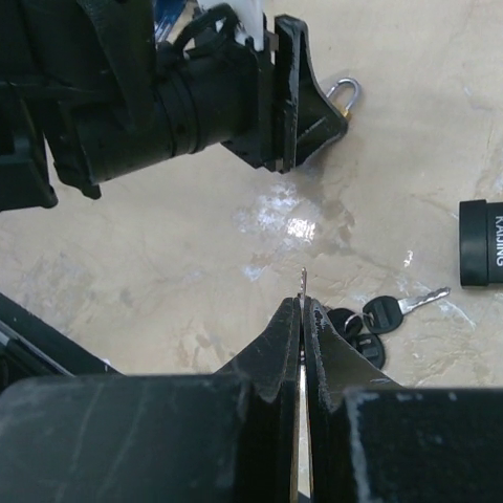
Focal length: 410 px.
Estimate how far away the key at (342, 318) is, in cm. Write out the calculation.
True size ≈ 2.7 cm
Endpoints: (333, 309), (358, 334)
Apparent size = √((358 - 333)² + (334 - 309)²) = 35 px
Distance from the camera = focal length · true size / apparent size = 410 · 2.7 / 35 = 31.6 cm
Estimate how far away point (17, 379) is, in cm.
47.7
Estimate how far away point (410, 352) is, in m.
0.29
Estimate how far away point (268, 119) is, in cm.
26.5
